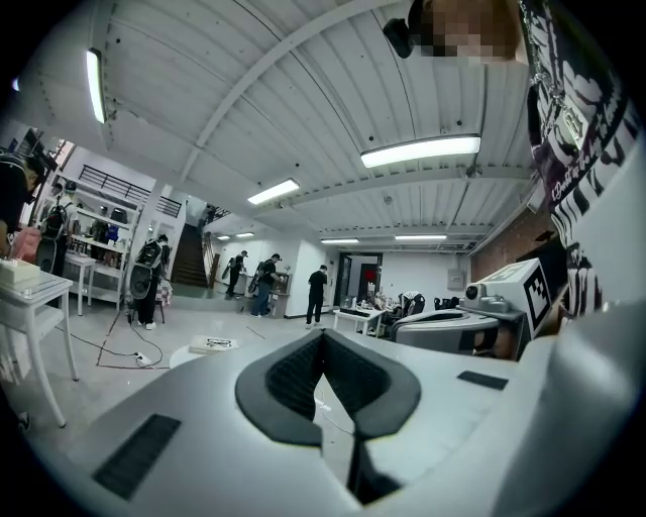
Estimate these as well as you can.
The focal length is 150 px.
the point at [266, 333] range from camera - 2.71 m
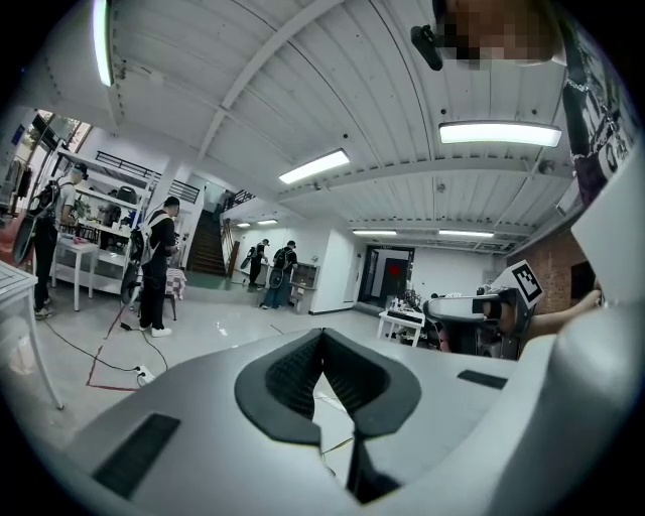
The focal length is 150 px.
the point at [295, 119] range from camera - 1.48 m
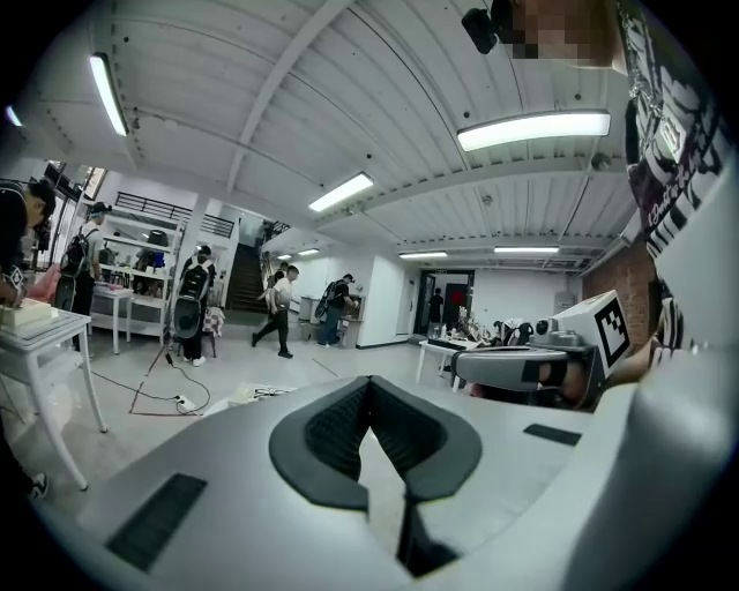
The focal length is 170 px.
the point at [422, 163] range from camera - 1.73 m
